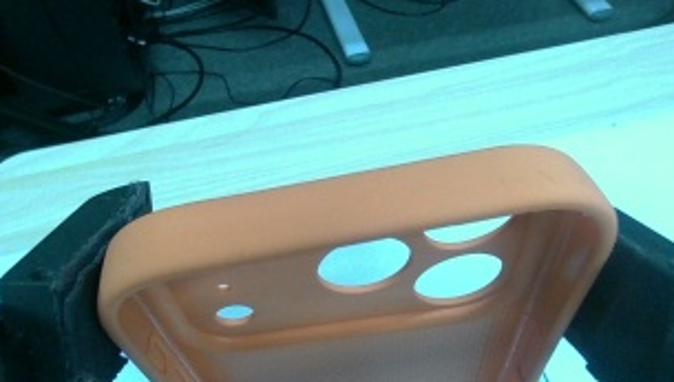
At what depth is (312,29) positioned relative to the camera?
1463 millimetres

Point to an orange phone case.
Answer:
(361,290)

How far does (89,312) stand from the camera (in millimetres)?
70

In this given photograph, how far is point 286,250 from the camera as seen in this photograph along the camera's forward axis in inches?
2.45

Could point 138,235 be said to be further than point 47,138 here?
No

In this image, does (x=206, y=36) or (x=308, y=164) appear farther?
(x=206, y=36)

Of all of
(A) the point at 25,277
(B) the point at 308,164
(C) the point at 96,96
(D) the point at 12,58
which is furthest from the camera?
(C) the point at 96,96

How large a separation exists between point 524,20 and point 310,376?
1.571m

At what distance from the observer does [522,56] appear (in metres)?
0.377

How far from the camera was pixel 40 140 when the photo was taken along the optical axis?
115.8 cm

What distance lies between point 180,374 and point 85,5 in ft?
3.903

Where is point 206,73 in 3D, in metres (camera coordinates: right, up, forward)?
(-0.379, 0.340, 1.358)

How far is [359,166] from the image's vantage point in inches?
12.64

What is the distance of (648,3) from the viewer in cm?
149.3

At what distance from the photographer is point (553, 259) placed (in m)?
0.079

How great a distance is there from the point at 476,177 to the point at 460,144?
273 millimetres

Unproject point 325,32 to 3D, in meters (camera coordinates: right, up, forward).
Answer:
(-0.036, 0.484, 1.451)

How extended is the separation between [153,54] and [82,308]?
1500 millimetres
